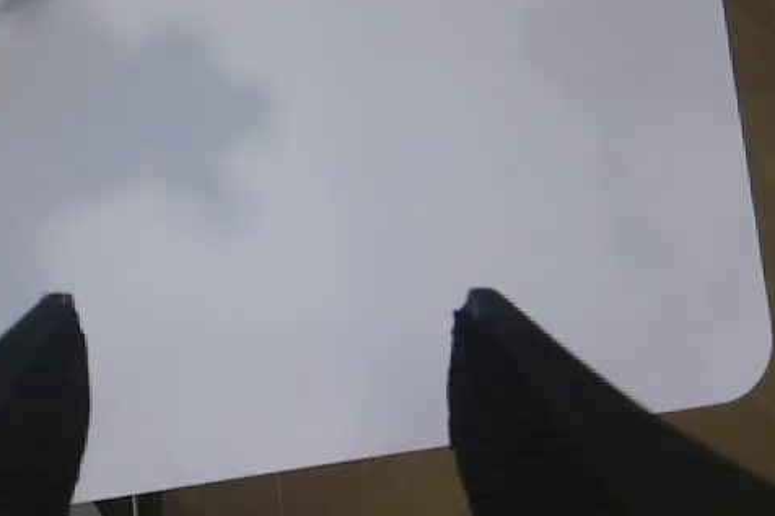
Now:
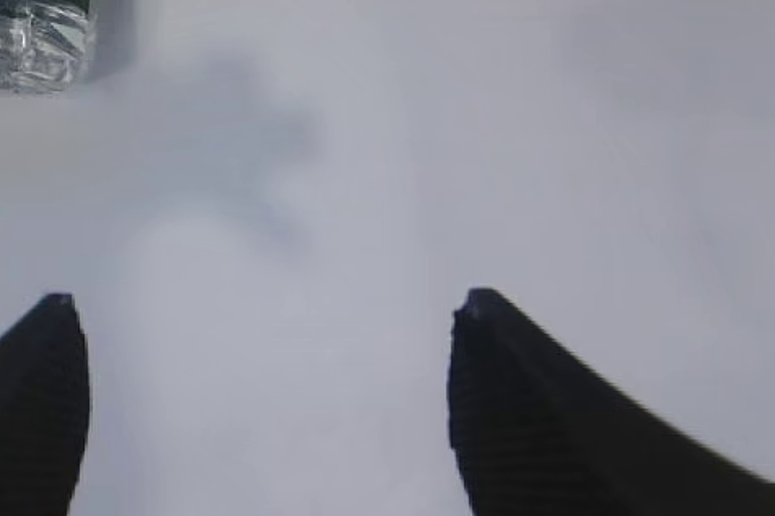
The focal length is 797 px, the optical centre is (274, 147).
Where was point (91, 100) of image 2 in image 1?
[7, 29]
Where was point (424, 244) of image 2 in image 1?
[337, 184]
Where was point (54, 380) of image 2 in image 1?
on the gripper
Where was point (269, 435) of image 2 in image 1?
[180, 365]
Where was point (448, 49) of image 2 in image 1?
out of view
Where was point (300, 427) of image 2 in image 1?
[211, 357]
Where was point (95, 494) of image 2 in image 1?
hidden
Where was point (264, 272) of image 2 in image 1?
[180, 208]
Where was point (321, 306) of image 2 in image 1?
[235, 242]
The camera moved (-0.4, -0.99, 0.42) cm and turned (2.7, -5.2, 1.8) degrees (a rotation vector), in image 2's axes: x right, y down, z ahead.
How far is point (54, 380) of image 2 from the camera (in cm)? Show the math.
Same point in image 1: it moves with the camera, so can't triangulate
Estimated depth ~ 10.2 cm
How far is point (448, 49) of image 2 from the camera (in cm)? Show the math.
Same point in image 1: out of view, so can't triangulate
Estimated depth ~ 35.0 cm
